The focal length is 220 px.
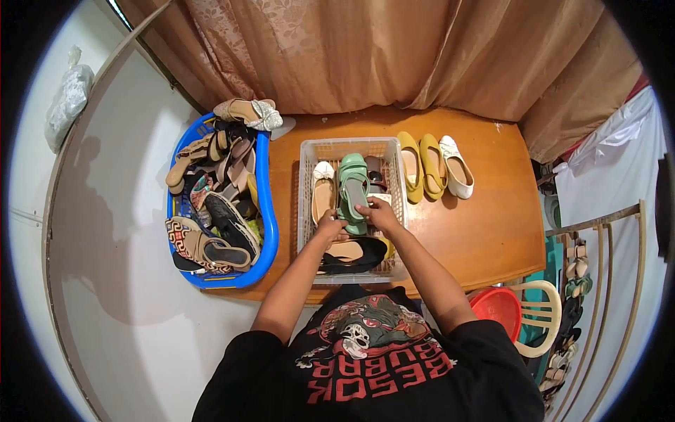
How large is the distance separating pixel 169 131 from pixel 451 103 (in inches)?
46.60

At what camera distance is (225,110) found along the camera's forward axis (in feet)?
1.893

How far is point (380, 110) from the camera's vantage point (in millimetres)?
837

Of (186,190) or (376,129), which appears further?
(376,129)

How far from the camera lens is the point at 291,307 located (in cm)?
41.0

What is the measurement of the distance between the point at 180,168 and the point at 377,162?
677 mm

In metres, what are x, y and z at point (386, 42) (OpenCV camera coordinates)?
(0.110, -0.421, 0.422)

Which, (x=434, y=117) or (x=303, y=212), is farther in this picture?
(x=434, y=117)

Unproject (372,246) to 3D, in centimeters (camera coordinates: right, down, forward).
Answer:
(9.0, 11.2, 64.0)

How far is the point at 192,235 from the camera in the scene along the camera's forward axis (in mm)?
503

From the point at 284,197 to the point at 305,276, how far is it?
0.394m

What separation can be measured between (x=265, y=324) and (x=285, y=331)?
0.139ft

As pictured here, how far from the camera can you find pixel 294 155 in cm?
80.9

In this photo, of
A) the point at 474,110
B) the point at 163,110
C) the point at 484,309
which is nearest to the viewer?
the point at 163,110

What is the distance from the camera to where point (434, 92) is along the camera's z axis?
0.674 m

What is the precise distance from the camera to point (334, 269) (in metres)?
0.648

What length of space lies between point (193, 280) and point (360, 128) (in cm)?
80.9

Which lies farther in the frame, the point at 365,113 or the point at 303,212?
the point at 365,113

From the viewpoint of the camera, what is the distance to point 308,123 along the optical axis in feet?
2.746

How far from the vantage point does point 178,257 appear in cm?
51.2

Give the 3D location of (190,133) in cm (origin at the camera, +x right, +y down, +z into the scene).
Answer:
(-57.7, -28.4, 63.6)

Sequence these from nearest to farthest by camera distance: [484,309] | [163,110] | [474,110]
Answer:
1. [163,110]
2. [474,110]
3. [484,309]

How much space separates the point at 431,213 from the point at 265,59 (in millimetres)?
734
